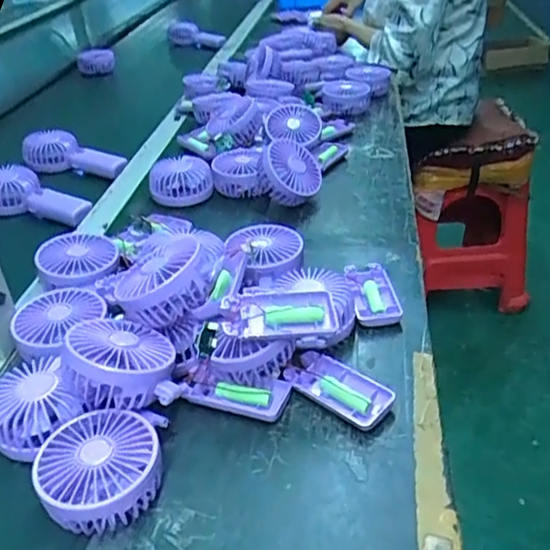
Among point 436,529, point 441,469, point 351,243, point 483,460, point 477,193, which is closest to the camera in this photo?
point 436,529

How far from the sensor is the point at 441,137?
1496 mm

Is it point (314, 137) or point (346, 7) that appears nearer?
point (314, 137)

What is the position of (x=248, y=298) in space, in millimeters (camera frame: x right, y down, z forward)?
(-22, 20, 494)

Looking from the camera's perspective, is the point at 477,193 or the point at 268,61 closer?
the point at 268,61

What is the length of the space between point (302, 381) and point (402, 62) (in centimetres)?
101.0

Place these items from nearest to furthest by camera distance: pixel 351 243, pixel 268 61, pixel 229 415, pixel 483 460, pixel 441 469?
pixel 441 469, pixel 229 415, pixel 351 243, pixel 268 61, pixel 483 460

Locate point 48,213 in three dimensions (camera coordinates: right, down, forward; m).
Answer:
(-0.321, -0.087, 0.834)

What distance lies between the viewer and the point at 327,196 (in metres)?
0.825

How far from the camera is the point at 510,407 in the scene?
145.0 cm

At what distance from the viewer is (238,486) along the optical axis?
17.38 inches

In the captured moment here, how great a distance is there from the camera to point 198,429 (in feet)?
1.621

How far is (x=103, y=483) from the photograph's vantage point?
1.330ft

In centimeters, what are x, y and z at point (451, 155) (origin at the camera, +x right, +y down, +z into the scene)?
(45.7, -30.9, 152.5)

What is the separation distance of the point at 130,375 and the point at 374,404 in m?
0.197

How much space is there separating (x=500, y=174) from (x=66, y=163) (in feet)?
3.619

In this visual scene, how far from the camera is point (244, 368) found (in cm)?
48.8

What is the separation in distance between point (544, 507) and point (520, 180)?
85.3 centimetres

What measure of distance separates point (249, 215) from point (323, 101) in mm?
397

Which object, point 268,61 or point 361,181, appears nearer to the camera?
point 361,181

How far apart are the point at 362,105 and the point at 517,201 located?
0.797 m

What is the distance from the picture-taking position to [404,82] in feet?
4.322

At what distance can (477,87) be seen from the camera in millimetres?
1468
